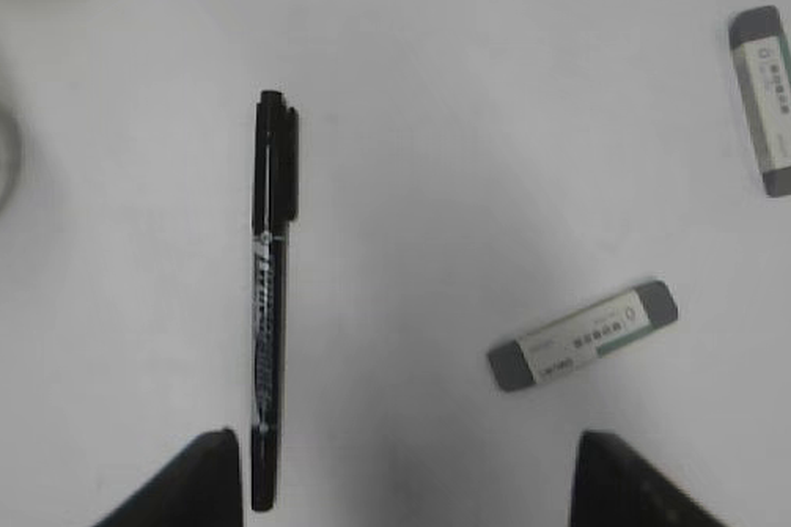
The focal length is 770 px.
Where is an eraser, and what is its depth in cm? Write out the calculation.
Location: (581, 334)
Edge pixels: (492, 376), (673, 299)
Apparent size = √((673 - 492)² + (376 - 299)²) = 197 px
Real size ≈ 6.7 cm
Depth = focal length × real size / apparent size = 770 × 6.7 / 197 = 26.2 cm
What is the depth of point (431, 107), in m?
0.272
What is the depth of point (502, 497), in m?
0.272
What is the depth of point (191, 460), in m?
0.106
